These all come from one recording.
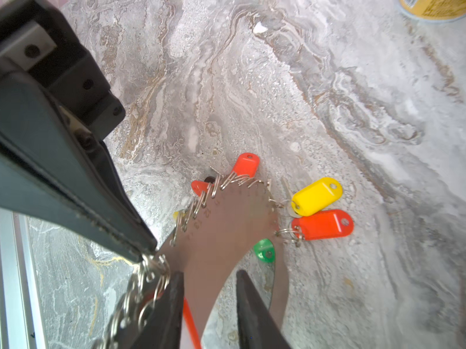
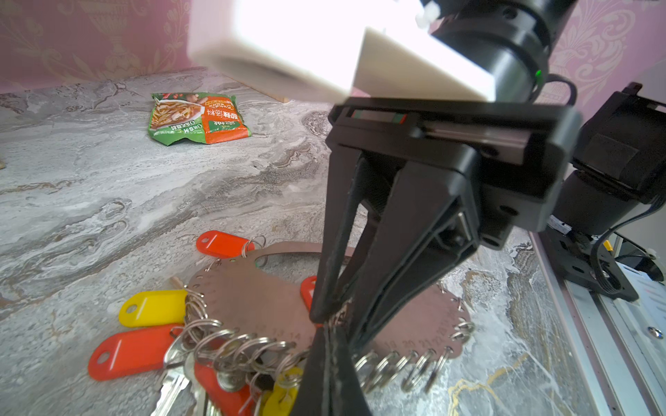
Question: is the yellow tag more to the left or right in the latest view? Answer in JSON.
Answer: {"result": "left"}

